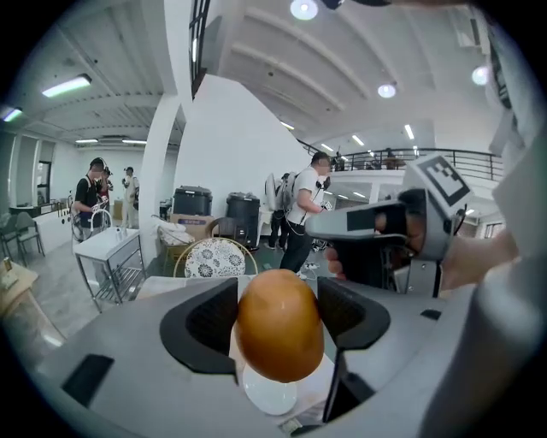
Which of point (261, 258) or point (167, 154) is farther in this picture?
point (167, 154)

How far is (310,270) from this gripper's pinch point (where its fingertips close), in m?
2.147

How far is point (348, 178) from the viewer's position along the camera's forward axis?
4774 millimetres

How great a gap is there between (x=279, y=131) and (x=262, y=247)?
272.0 centimetres

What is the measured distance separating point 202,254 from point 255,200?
4.709 ft

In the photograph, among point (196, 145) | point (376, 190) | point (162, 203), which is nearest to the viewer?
point (196, 145)

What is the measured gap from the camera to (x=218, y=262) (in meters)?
0.786

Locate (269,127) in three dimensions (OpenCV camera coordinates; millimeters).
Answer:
(-136, -2096, 2615)

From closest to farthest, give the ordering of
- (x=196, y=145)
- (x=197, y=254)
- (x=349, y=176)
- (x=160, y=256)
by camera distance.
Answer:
(x=197, y=254), (x=160, y=256), (x=196, y=145), (x=349, y=176)

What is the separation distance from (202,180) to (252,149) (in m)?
1.221

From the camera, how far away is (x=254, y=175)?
2.698m

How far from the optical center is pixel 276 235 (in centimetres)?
265.2

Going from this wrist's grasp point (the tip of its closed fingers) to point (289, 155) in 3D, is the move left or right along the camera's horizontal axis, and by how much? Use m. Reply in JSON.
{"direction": "right", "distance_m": 0.331}

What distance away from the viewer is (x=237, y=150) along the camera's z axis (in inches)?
95.24

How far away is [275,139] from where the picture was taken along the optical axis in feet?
9.036

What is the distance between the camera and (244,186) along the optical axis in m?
2.640

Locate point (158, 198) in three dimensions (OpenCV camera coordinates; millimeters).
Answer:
(-1572, -269, 1378)

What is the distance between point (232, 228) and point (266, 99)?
250.14 inches

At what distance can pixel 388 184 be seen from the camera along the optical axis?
3.585 meters

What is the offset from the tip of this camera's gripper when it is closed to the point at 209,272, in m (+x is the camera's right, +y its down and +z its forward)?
(-0.421, 0.289, 0.616)

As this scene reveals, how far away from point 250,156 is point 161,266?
8.268 ft

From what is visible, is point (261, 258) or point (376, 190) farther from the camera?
point (376, 190)

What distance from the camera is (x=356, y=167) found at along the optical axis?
195.77 inches

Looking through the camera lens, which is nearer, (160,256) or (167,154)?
(160,256)

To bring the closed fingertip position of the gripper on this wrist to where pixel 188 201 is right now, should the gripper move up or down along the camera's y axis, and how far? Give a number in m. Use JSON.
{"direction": "up", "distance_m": 0.287}

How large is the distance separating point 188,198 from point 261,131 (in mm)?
2120

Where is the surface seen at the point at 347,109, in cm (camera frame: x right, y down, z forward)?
(305.1, -463.7, 409.6)
